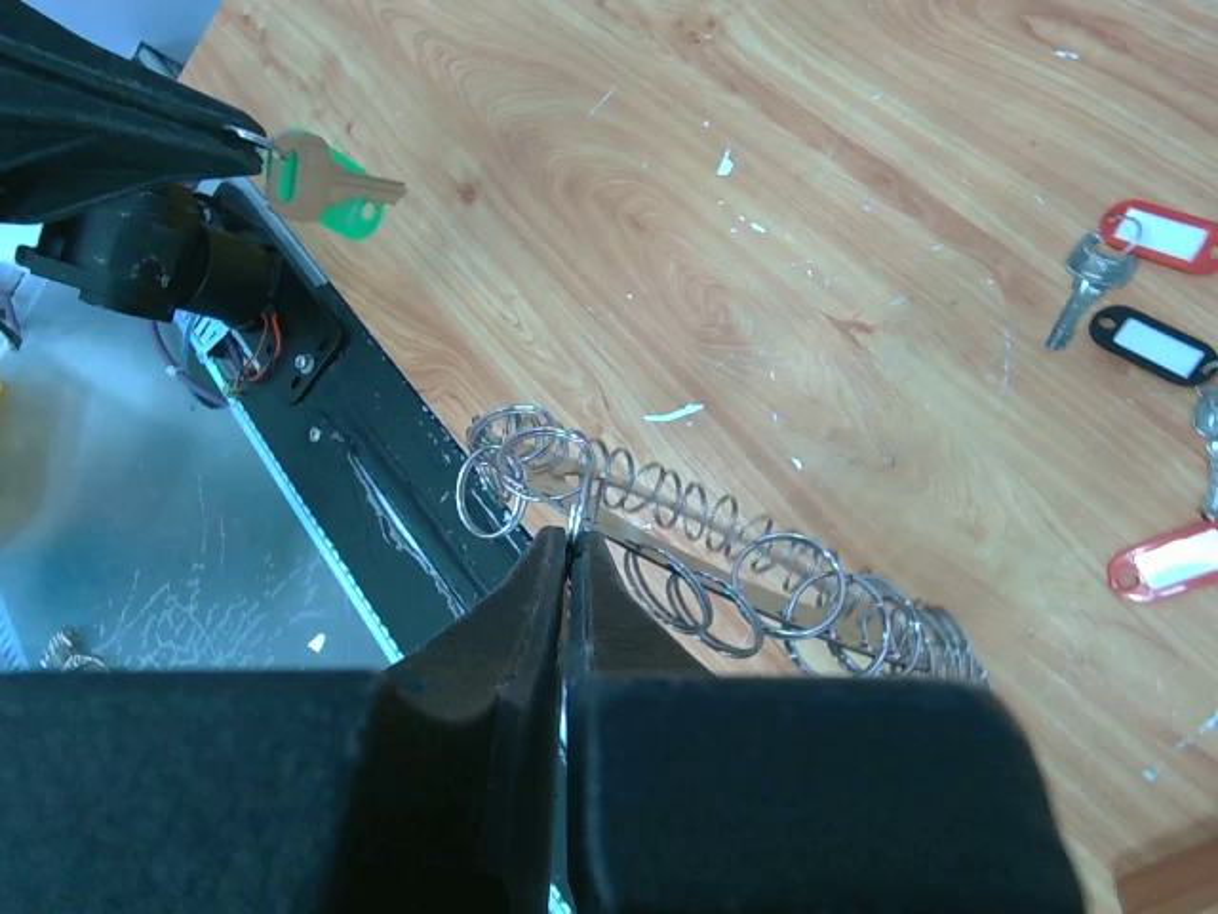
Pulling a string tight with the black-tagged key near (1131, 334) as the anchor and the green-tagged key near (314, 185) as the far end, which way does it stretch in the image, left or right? left
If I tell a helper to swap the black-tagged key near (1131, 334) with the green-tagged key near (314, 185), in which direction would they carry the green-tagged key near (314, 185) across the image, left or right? right
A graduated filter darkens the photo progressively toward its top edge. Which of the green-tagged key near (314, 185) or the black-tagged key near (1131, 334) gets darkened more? the green-tagged key
